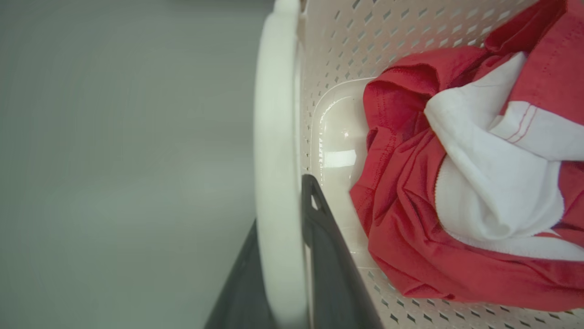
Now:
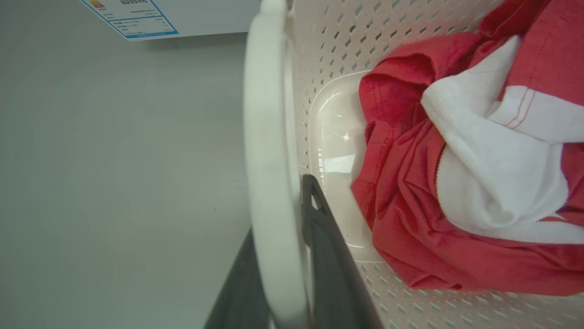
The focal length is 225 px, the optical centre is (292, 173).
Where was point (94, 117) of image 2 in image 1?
[148, 48]
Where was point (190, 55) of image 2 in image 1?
[207, 17]
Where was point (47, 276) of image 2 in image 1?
[108, 143]
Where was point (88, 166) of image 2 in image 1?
[142, 76]
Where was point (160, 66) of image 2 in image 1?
[189, 22]
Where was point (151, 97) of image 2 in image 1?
[183, 39]
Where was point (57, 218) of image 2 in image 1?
[119, 107]
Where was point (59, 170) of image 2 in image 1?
[124, 78]
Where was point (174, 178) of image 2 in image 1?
[194, 85]
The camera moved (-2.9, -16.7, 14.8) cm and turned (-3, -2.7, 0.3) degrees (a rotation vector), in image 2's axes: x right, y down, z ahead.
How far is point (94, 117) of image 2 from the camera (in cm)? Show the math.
Match in image 1: (148, 48)
Lens distortion: too large to triangulate
Estimated depth ~ 20.8 cm
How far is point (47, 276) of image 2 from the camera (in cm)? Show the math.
Match in image 1: (108, 143)
Lens distortion: too large to triangulate
Estimated depth ~ 20.9 cm
